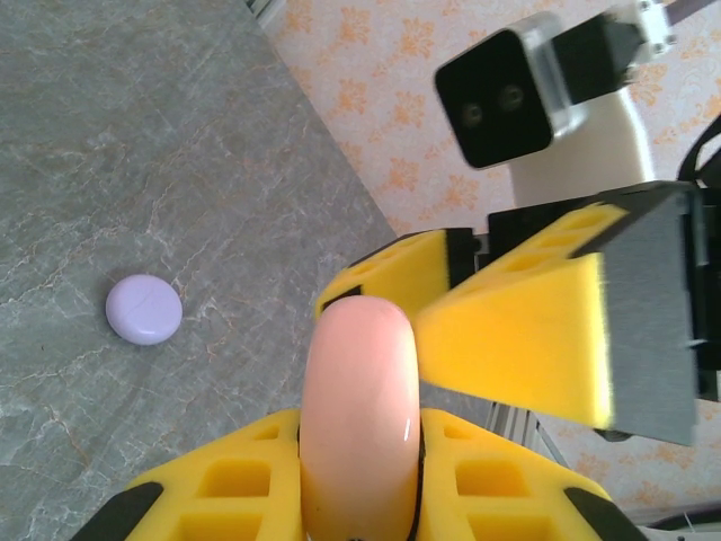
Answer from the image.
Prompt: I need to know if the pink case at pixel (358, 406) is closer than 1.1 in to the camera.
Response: No.

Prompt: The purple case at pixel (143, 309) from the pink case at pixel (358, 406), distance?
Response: 10.4 in.

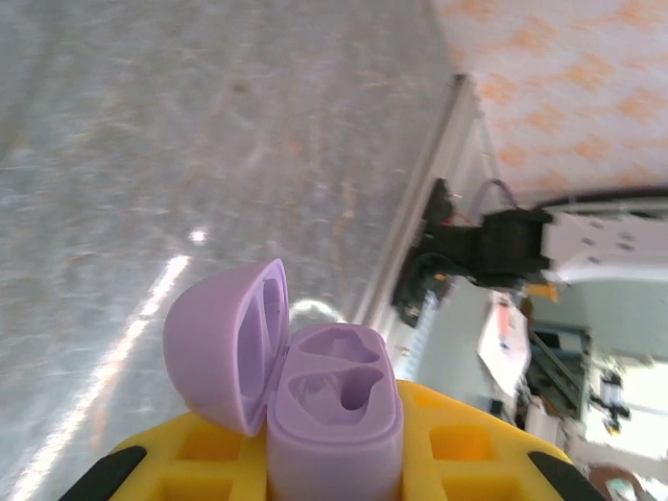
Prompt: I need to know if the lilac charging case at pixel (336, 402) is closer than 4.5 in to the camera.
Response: Yes.

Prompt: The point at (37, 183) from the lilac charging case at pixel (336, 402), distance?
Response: 7.3 in.

